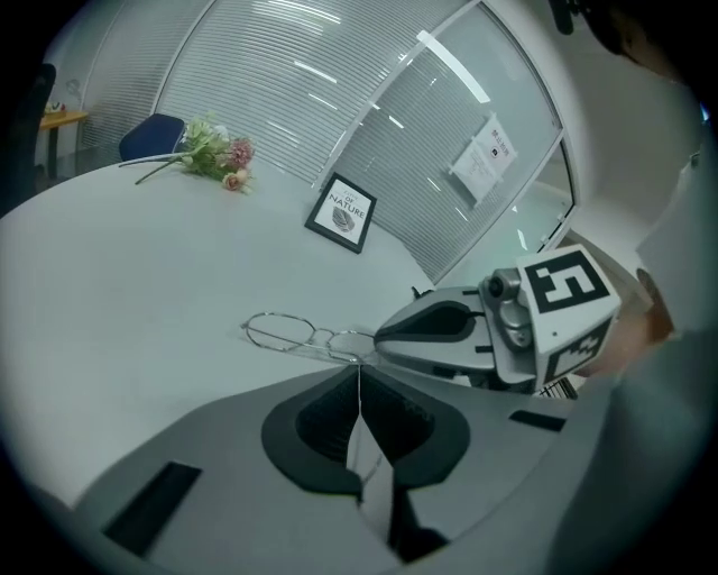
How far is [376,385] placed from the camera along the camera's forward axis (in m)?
0.087

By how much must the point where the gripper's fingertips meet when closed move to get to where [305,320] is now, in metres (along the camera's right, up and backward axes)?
(-0.065, 0.013, -0.068)

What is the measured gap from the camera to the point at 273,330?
0.501ft

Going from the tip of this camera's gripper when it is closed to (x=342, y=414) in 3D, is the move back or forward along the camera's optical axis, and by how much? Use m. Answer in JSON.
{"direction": "back", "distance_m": 0.030}

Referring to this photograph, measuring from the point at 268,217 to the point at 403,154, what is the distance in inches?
30.91

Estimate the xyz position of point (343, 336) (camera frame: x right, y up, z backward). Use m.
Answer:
(-0.018, -0.065, -0.203)

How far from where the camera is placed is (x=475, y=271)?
1396 mm

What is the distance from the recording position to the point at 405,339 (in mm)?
141

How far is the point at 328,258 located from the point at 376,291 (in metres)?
0.116

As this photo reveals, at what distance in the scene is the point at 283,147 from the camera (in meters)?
0.621

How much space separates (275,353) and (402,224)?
0.990 meters

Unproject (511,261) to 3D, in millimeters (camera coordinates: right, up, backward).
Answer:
(1587, 238, -1402)

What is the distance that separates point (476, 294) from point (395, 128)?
91.2 centimetres

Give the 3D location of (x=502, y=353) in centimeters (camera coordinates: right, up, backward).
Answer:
(10.5, -5.1, -9.7)

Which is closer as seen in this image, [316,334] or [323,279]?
[316,334]

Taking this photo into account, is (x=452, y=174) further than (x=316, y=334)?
Yes

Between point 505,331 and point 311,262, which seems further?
point 311,262

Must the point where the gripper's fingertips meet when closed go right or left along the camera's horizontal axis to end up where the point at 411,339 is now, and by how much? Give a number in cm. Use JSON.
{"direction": "right", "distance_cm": 3.8}

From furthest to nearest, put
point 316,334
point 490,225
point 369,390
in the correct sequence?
point 490,225, point 316,334, point 369,390

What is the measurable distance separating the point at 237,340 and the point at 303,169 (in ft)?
2.772

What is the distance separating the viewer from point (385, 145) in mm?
690

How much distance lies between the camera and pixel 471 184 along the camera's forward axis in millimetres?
834

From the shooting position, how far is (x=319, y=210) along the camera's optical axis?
15.13 inches

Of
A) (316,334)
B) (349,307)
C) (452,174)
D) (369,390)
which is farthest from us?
(452,174)

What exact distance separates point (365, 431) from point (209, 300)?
0.190 m

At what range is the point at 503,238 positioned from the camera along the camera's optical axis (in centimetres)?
121.4

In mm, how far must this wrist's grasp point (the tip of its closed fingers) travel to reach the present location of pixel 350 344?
93
